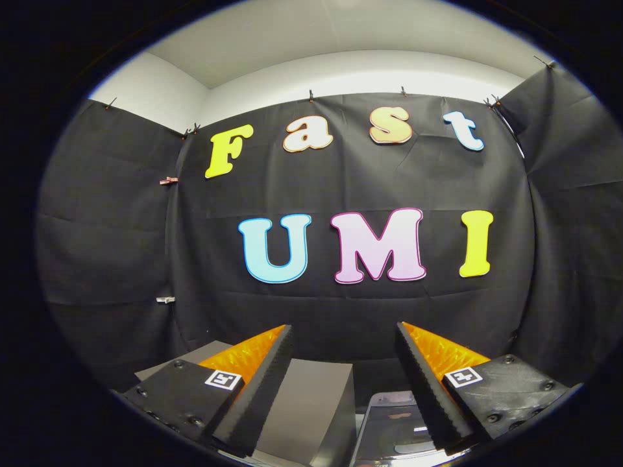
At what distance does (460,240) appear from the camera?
71.0 centimetres

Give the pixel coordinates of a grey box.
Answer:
(307, 405)

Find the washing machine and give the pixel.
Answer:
[396, 421]

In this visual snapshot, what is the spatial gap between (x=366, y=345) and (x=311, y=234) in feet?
1.955

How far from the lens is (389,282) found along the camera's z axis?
776 millimetres

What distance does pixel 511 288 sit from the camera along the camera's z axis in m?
0.609

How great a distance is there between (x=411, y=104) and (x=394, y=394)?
1676mm

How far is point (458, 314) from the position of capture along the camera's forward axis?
678 millimetres

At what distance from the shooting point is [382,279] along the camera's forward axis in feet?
2.575

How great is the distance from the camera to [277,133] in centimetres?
96.4

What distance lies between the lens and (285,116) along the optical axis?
0.972 metres

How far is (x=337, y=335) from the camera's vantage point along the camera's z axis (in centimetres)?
80.3

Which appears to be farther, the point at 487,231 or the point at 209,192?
the point at 209,192

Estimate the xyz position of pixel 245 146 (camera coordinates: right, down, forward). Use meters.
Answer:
(-0.361, -0.516, 0.996)

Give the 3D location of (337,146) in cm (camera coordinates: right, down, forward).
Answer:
(10.1, -45.3, 88.4)

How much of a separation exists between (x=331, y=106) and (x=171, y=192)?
1.040m

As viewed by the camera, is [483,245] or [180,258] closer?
[483,245]

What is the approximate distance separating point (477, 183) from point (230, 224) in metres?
1.147
